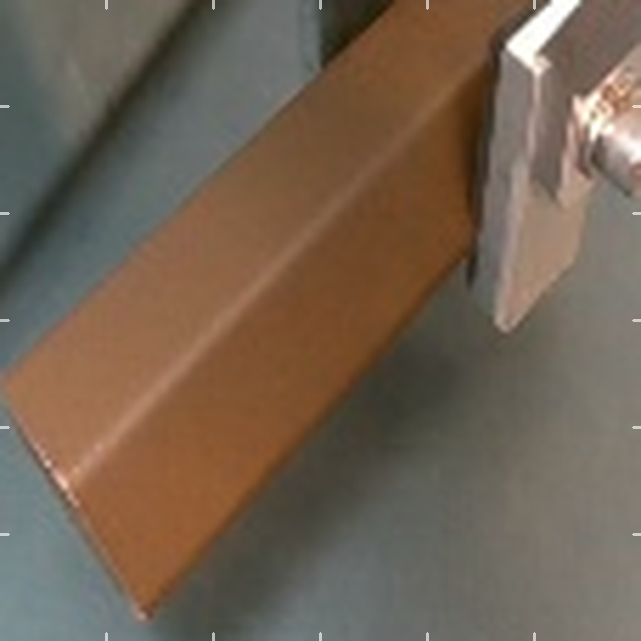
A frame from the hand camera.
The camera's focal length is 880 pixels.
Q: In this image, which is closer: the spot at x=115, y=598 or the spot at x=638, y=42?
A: the spot at x=638, y=42
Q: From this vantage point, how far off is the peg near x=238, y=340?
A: 123 millimetres
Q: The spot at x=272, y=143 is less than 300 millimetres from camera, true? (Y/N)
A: Y
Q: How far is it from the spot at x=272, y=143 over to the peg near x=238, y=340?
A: 27 millimetres
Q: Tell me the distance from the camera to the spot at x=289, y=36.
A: 207 millimetres
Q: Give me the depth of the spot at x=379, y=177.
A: 134 millimetres
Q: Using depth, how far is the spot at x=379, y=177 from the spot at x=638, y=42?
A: 40 millimetres
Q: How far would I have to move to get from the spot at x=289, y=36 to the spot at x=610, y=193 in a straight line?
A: 78 millimetres
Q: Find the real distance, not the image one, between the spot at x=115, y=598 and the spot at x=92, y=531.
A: 34 millimetres
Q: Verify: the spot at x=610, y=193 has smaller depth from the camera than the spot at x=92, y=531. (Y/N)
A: N
